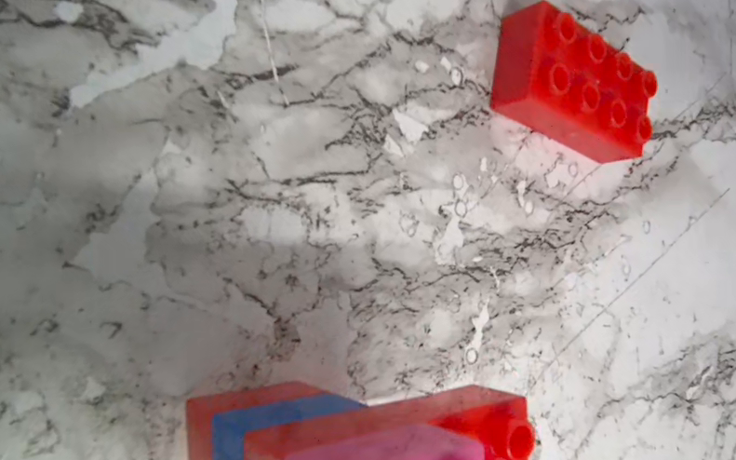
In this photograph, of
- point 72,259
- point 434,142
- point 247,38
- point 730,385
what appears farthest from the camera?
point 730,385

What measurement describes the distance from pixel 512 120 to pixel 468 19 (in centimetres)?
3.4

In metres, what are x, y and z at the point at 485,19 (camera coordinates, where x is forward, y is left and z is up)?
(0.206, -0.039, 0.063)

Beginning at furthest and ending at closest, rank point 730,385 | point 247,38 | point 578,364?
1. point 730,385
2. point 578,364
3. point 247,38

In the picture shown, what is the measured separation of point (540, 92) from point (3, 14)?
0.141 m

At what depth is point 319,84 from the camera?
0.569 ft

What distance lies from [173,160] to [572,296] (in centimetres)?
15.0

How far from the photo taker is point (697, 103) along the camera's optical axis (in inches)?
10.86

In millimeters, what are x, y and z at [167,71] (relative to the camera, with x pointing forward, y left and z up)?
(152, 46, 34)

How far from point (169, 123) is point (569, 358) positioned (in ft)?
0.524

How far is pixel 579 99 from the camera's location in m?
0.201

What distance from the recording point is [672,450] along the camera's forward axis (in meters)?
0.265

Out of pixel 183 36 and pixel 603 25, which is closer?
pixel 183 36

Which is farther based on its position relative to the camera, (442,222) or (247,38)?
(442,222)

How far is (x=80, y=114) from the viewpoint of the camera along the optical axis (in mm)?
142

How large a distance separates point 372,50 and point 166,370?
0.099 metres

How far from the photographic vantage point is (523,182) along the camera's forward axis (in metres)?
0.215

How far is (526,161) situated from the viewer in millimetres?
217

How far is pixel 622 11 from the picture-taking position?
24.5 cm

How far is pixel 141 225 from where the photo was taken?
0.148 metres

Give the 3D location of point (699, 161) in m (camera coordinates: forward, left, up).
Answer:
(0.276, -0.151, 0.028)

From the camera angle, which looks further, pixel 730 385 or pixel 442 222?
pixel 730 385

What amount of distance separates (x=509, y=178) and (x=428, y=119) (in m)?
0.038
